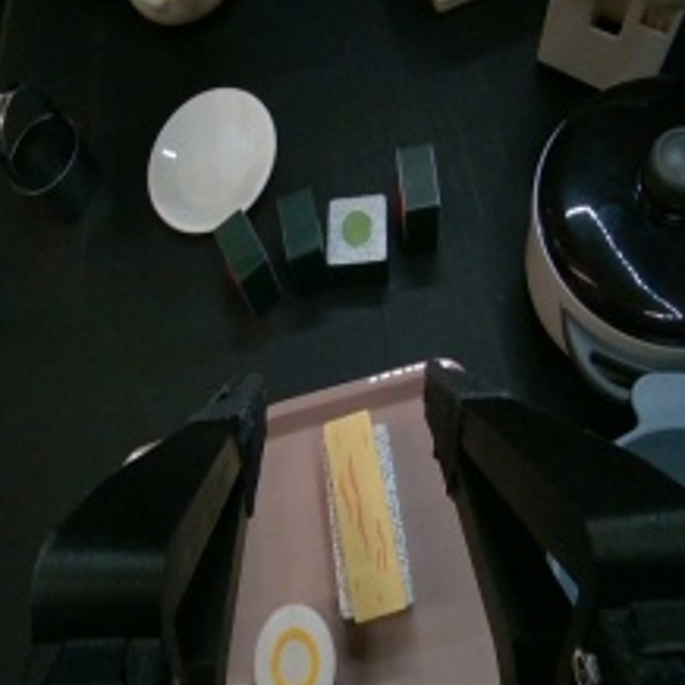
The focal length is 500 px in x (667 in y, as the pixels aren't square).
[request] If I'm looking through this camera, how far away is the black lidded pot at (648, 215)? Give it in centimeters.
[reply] Around 29.3 centimeters.
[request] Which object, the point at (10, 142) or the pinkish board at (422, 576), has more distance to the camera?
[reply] The point at (10, 142) sits farther back.
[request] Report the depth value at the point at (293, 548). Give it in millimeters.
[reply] It's 346 millimeters away.
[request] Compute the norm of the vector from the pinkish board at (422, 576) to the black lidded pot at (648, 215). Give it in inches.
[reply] Just about 8.5 inches.
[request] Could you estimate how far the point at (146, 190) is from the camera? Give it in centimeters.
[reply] 45.4 centimeters.
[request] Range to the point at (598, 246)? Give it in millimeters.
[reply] Approximately 299 millimeters.
